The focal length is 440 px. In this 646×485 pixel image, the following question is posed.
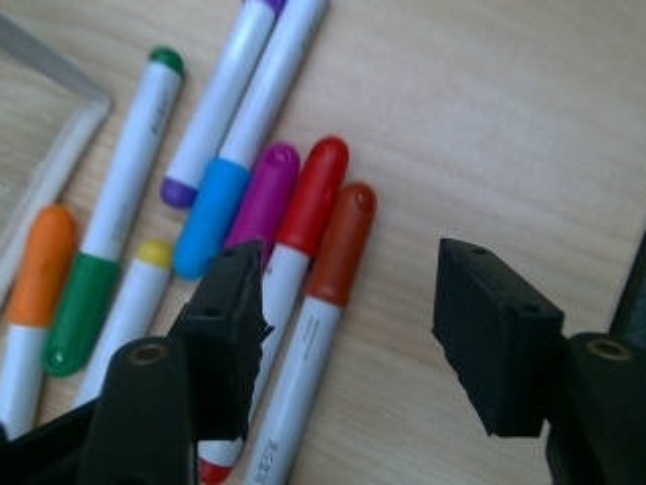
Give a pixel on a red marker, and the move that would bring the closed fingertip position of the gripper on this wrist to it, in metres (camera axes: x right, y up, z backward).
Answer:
(313, 217), offset (-0.010, 0.016, -0.053)

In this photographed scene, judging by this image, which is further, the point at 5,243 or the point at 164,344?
the point at 5,243

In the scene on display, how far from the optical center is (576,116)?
0.600 ft

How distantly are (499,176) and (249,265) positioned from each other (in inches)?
5.02

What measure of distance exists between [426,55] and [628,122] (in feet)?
0.285

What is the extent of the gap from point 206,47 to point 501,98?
12.8cm

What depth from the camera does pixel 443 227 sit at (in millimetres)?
178

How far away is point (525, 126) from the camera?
0.183 m

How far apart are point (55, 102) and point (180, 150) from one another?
0.068 meters

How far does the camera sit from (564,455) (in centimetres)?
6.8

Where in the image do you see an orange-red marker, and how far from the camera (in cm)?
(340, 247), 16.4 cm

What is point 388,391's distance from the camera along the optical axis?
6.74 inches

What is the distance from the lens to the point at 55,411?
171 mm

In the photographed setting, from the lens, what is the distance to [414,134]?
0.183 meters

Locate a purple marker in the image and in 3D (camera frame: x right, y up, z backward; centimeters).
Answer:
[263, 199], at (-2.3, 1.6, -16.6)

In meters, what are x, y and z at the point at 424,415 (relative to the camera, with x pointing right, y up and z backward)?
(0.039, -0.067, -0.170)

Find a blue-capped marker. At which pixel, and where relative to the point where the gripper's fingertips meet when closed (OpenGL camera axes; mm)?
(214, 213), offset (-47, 18, -53)

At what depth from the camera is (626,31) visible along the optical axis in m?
0.187

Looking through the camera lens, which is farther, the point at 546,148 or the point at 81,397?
the point at 546,148

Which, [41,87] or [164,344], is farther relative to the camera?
[41,87]

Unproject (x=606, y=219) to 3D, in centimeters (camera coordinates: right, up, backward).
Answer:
(11.3, 0.9, -17.7)
